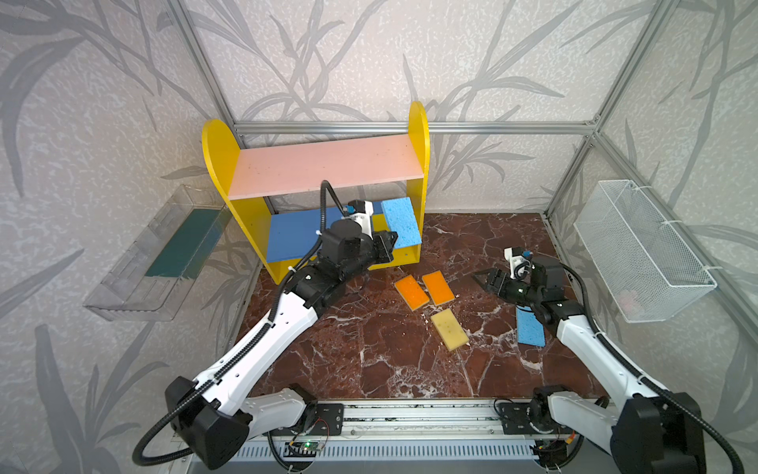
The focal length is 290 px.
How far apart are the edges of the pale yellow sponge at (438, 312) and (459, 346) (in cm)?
11.6
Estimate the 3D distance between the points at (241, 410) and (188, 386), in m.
0.125
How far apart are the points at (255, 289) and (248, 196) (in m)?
0.432
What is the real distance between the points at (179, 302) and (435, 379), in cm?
65.5
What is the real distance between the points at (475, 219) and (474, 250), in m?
0.167
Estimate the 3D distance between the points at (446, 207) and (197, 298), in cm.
95.4
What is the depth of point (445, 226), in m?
1.195
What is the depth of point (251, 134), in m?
0.995
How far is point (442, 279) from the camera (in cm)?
101.7
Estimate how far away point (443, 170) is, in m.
1.129
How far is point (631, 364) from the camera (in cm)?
46.8
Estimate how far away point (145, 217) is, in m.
0.655
